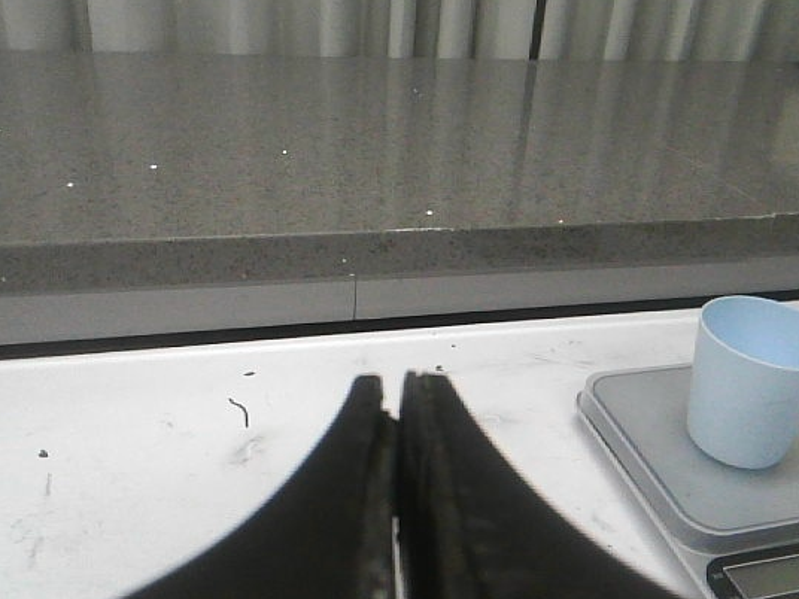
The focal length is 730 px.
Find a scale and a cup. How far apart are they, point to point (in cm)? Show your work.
Scale: at (777, 543), depth ≈ 41.3 cm
Cup: at (729, 420), depth ≈ 42.7 cm
Offset across the image ≈ 6.8 cm
Depth offset = 42.7 - 41.3 = 1.4 cm
Straight-line distance = √(offset across the image² + depth offset²) = √(6.8² + 1.4²) = 6.9 cm
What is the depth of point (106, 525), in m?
0.427
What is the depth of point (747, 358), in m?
0.399
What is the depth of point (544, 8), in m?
1.184
